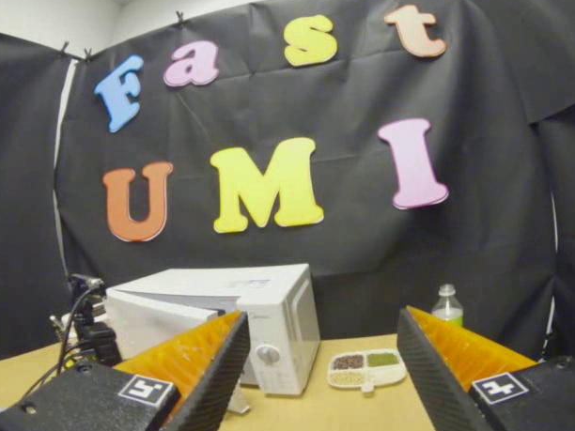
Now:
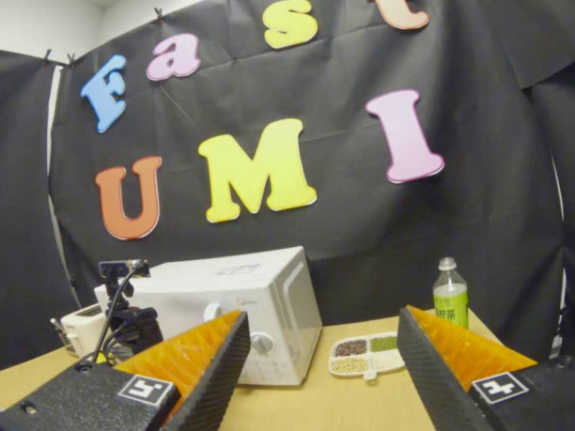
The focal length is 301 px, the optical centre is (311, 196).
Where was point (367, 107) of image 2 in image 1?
[379, 132]
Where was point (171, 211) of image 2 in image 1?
[178, 218]
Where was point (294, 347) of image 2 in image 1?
[297, 359]
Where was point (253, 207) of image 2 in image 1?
[260, 220]
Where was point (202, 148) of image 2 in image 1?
[214, 159]
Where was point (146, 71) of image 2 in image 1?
[163, 76]
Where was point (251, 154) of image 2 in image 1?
[262, 169]
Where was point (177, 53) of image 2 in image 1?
[195, 61]
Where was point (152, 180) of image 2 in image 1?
[161, 185]
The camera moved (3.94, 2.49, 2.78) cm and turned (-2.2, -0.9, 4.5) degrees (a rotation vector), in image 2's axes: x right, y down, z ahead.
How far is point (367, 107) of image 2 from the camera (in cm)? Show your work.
In image 1: (379, 132)
Lens distortion: too large to triangulate
Depth by eye ≈ 84.6 cm
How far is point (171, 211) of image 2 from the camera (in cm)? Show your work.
In image 1: (178, 218)
Lens distortion: too large to triangulate
Depth by eye ≈ 91.0 cm
